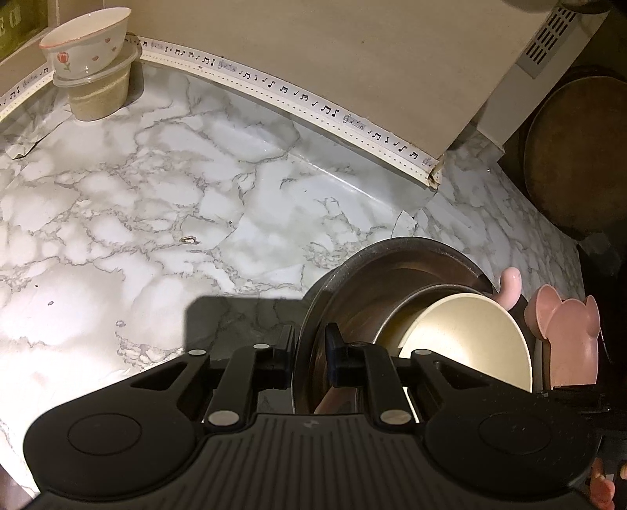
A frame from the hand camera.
Question: Find a steel bowl and give the pixel. Not visible? Then just say "n/a".
Answer: (396, 275)

Question: Point to any tub, then give the depth in centimetres. Not visible? Then just say "n/a".
Answer: (100, 94), 24 centimeters

Question: distance from camera to the marble counter at (157, 204)? A rough figure will do. Not visible? Then just say "n/a".
Answer: approx. 24 centimeters

Question: Point (192, 62) — depth? A rough figure will do.
Answer: approx. 27 centimeters

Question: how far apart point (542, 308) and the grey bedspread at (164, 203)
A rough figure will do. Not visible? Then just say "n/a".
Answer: n/a

Question: Locate a cream bowl with one point. Not visible? Then just say "n/a".
Answer: (466, 345)

Question: From this vantage point, how far off is point (60, 263)? A rough figure will do.
Answer: approx. 19 centimeters

